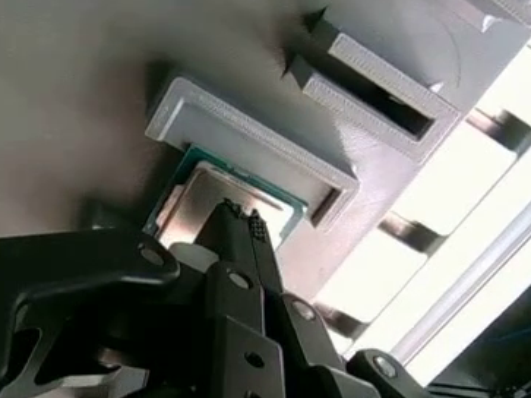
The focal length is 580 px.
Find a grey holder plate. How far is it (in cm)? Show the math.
Position in the image: (189, 116)
Endpoints: (158, 102), (347, 204)
Size in pixels = √((347 − 158)² + (204 − 102)²) = 215 px
True size ≈ 5.8 cm
Depth = focal length × true size / size in pixels = 580 × 5.8 / 215 = 15.6 cm
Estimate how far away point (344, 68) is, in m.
0.14
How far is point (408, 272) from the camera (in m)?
0.19
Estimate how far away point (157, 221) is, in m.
0.16
